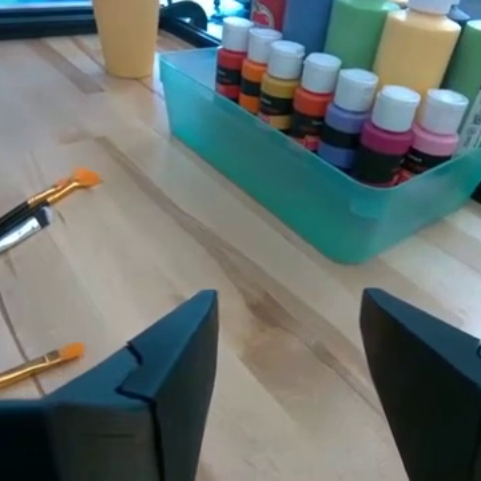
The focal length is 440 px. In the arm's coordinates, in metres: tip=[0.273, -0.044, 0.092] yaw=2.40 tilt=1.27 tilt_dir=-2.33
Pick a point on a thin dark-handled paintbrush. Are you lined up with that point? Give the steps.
Thin dark-handled paintbrush: at (71, 352)
Where the gripper would land if lowered vertically: below the picture
Offset right in the picture ≈ -0.096 m
Offset up in the picture ≈ 0.059 m
Picture right, in the arm's axes = (cos(yaw), sin(yaw)) = (cos(2.40), sin(2.40)) = (-0.737, 0.675)
Picture up, in the arm's axes = (-sin(yaw), cos(yaw)) = (-0.675, -0.737)
Move = offset right × picture right + offset up × picture up = -0.096 × (-0.737, 0.675) + 0.059 × (-0.675, -0.737) = (0.031, -0.108) m
Goal = tip + move = (0.273, -0.044) + (0.031, -0.108) = (0.304, -0.152) m
Distance to move = √(0.031² + (-0.108)²) = 0.112 m
Lined up (within 0.02 m)? 0.112 ≥ 0.02, so no
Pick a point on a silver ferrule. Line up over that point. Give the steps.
Silver ferrule: at (27, 229)
Where the gripper would land if lowered vertically: below the picture
Offset right in the picture ≈ -0.153 m
Offset up in the picture ≈ 0.148 m
Picture right, in the arm's axes = (cos(yaw), sin(yaw)) = (cos(2.40), sin(2.40)) = (-0.737, 0.675)
Picture up, in the arm's axes = (-sin(yaw), cos(yaw)) = (-0.675, -0.737)
Move = offset right × picture right + offset up × picture up = -0.153 × (-0.737, 0.675) + 0.148 × (-0.675, -0.737) = (0.013, -0.212) m
Goal = tip + move = (0.273, -0.044) + (0.013, -0.212) = (0.286, -0.256) m
Distance to move = √(0.013² + (-0.212)²) = 0.212 m
Lined up before moving (within 0.02 m)? 0.212 ≥ 0.02, so no
